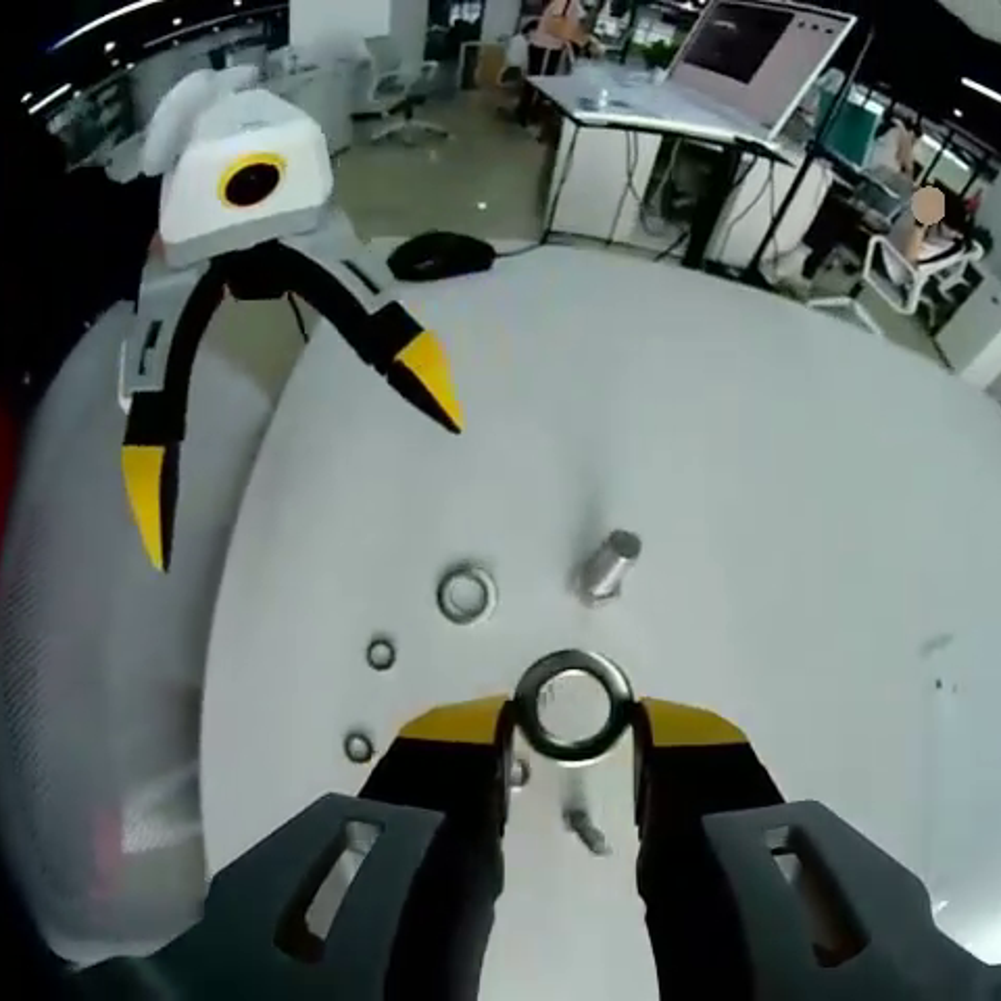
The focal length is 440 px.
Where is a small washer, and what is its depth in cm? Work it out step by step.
Pixel: (466, 593)
Endpoints: (444, 572), (487, 615)
Size in pixels = √((487 - 444)² + (615 - 572)²) = 61 px
Actual size ≈ 3.6 cm
Depth = focal length × actual size / size in pixels = 440 × 3.6 / 61 = 26.0 cm
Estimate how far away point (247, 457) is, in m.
0.276
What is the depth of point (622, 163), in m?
1.428
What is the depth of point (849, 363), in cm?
43.6
